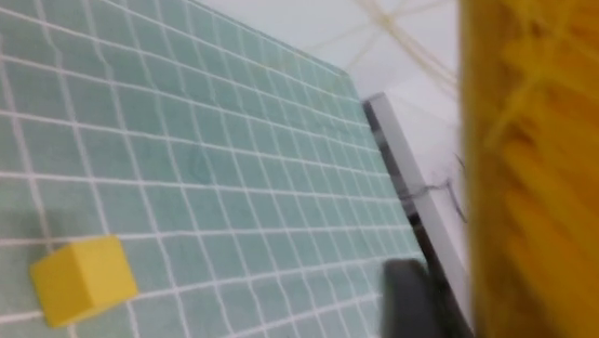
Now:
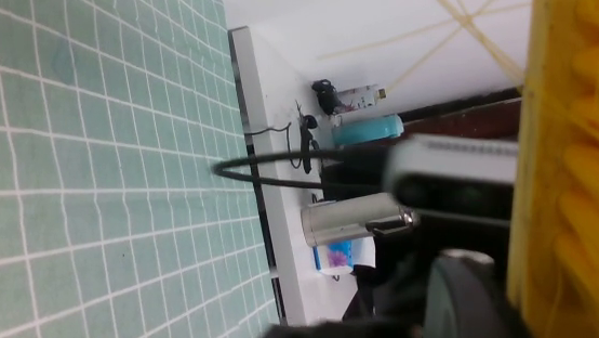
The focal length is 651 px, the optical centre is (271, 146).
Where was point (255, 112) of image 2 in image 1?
[410, 173]
